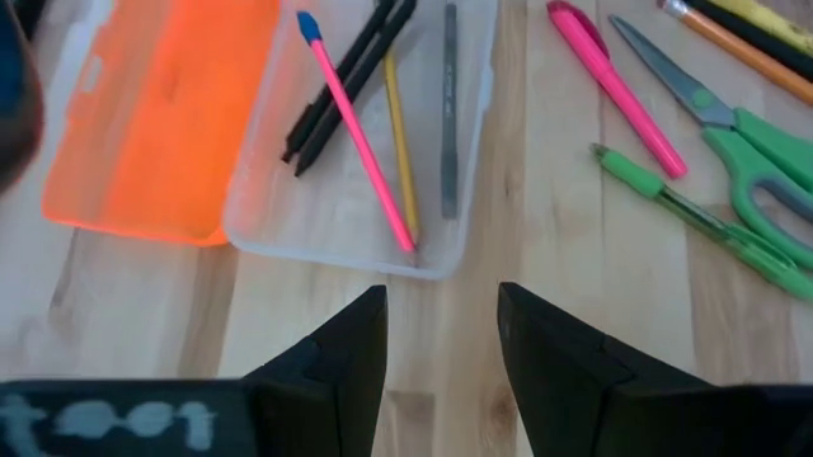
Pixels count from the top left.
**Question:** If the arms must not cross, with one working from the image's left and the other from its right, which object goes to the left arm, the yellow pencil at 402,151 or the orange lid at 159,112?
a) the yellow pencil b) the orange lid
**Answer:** b) the orange lid

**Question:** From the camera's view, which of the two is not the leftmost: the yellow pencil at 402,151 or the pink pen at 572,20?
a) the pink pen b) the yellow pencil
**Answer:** a) the pink pen

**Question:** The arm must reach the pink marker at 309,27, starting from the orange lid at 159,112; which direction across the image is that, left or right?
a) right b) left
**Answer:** a) right

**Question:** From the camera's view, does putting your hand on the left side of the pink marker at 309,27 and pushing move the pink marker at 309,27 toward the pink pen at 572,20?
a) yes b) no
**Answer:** a) yes

